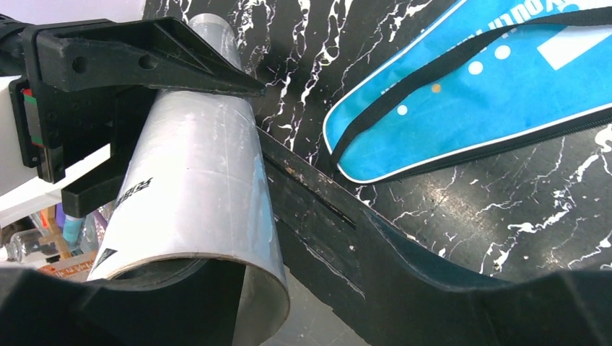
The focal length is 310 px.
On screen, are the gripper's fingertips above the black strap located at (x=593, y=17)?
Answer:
no
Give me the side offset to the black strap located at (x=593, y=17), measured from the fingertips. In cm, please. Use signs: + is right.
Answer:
23
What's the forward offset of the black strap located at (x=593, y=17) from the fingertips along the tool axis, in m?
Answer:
0.18
